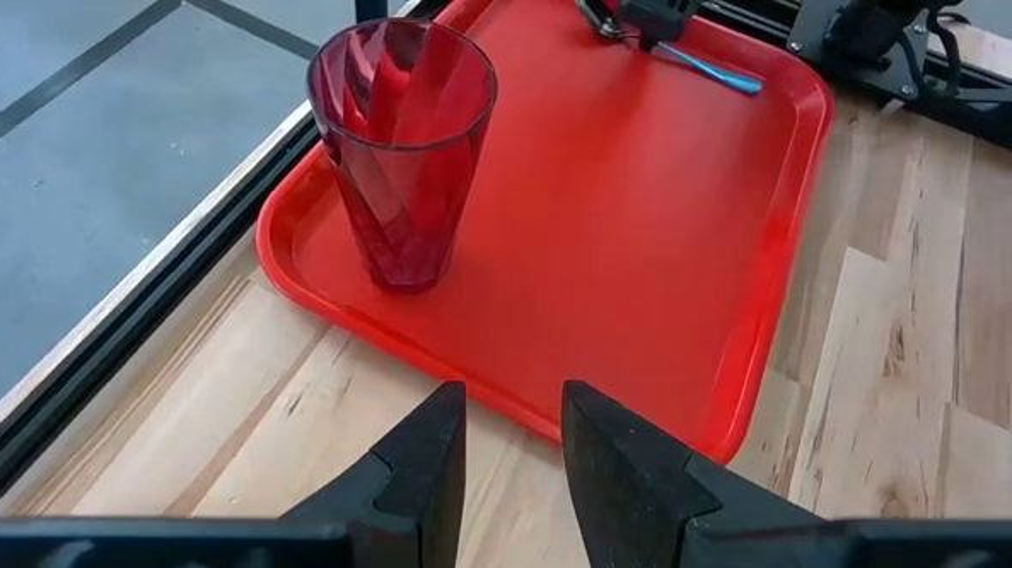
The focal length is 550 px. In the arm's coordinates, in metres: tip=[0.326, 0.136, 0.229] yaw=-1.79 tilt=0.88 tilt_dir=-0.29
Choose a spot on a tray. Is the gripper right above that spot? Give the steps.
Tray: at (611, 287)
Spot straight below the gripper: (459, 557)
Offset right in the picture ≈ 0.112 m
Offset up in the picture ≈ 0.184 m
Picture right, in the arm's axes = (cos(yaw), sin(yaw)) = (cos(-1.79), sin(-1.79)) = (-0.217, -0.976)
Picture up, in the arm's axes = (-sin(yaw), cos(yaw)) = (0.976, -0.217)
Move = offset right * picture right + offset up * picture up = 0.112 * (-0.217, -0.976) + 0.184 * (0.976, -0.217) = (0.155, -0.149) m
Target = tip + move = (0.326, 0.136) + (0.155, -0.149) = (0.481, -0.013) m
Distance to move = sqrt(0.155^2 + (-0.149)^2) = 0.215 m
Lined up (within 0.02 m)? 0.215 >= 0.02, so no
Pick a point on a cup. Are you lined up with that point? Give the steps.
Cup: at (400, 74)
Spot straight below the gripper: (459, 557)
Offset right in the picture ≈ -0.041 m
Offset up in the picture ≈ 0.225 m
Picture right, in the arm's axes = (cos(yaw), sin(yaw)) = (cos(-1.79), sin(-1.79)) = (-0.217, -0.976)
Picture up, in the arm's axes = (-sin(yaw), cos(yaw)) = (0.976, -0.217)
Move = offset right * picture right + offset up * picture up = -0.041 * (-0.217, -0.976) + 0.225 * (0.976, -0.217) = (0.228, -0.009) m
Target = tip + move = (0.326, 0.136) + (0.228, -0.009) = (0.554, 0.127) m
Distance to move = sqrt(0.228^2 + (-0.009)^2) = 0.228 m
Lined up (within 0.02 m)? 0.228 >= 0.02, so no
